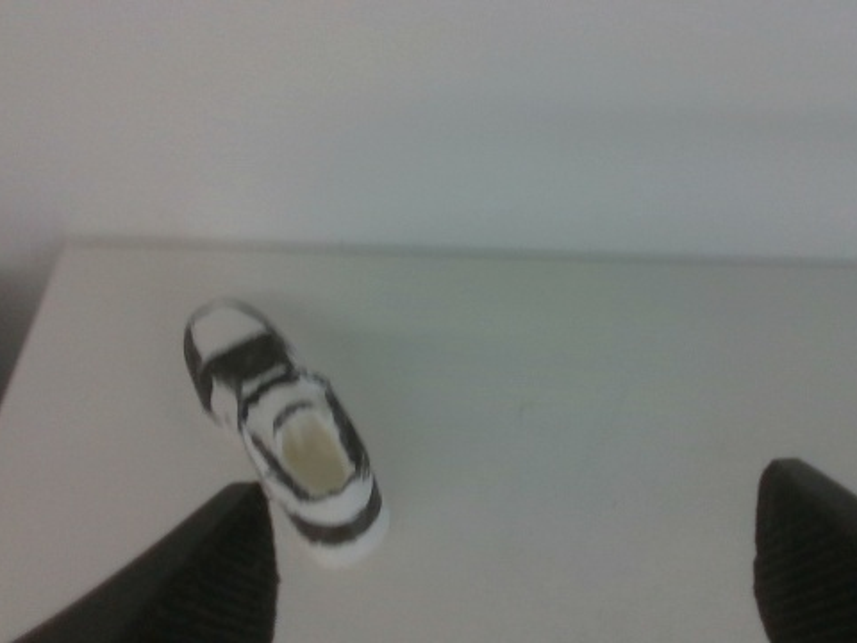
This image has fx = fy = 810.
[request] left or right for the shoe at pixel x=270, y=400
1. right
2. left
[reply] 2
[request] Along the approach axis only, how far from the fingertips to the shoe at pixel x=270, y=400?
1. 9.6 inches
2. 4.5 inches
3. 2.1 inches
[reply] 1
